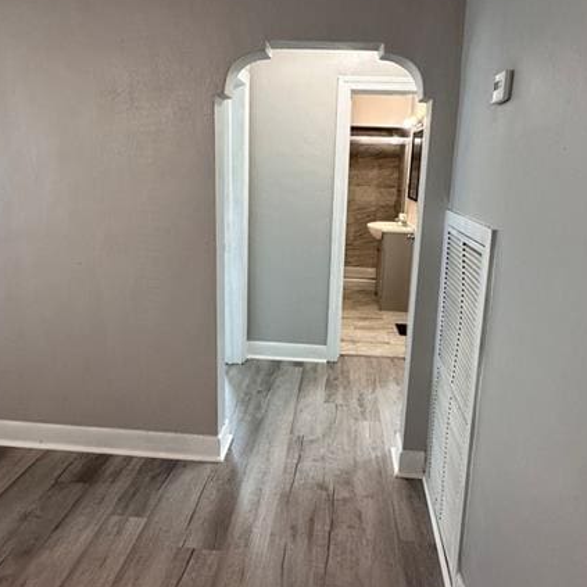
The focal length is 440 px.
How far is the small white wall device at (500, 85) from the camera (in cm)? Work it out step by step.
Opposite edges: (505, 69), (500, 106)
Actual size ≈ 11.3 cm
Size in pixels = sqrt((505 - 500)^2 + (106 - 69)^2) = 37 px
Depth = focal length * actual size / size in pixels = 440 * 11.3 / 37 = 134.4 cm
